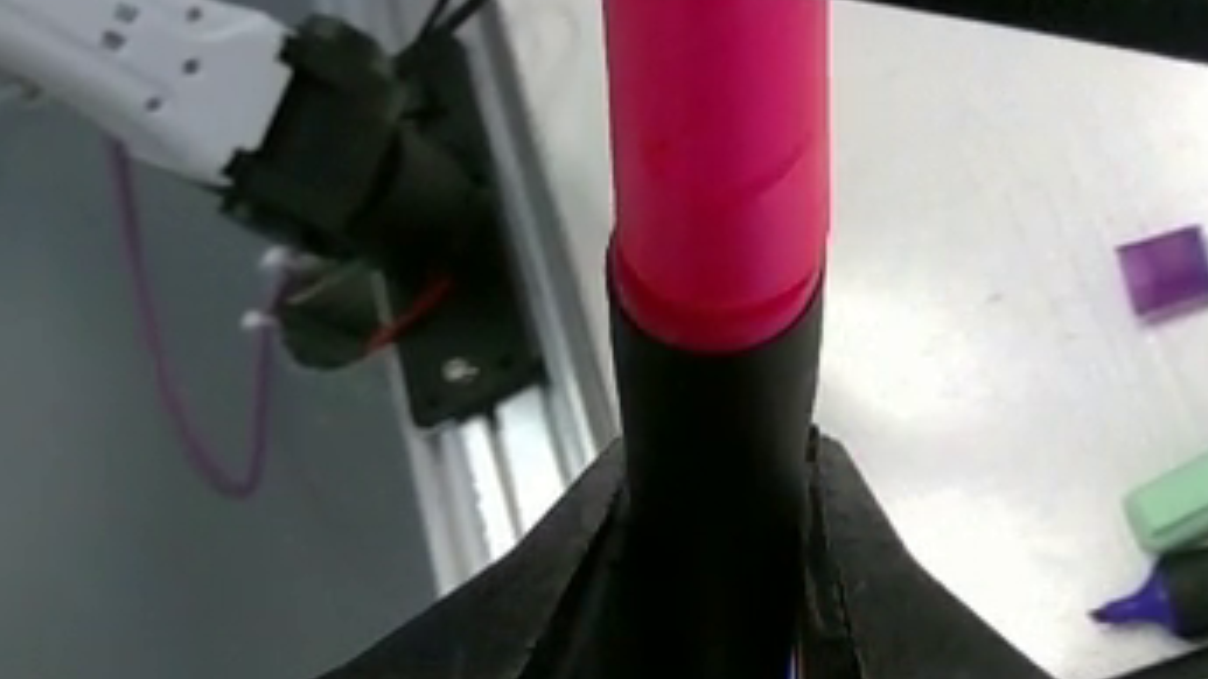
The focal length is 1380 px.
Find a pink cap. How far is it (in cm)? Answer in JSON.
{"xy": [716, 64], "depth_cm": 8.6}
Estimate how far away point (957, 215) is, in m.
0.54
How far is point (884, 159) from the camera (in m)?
0.56
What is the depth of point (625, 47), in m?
0.09
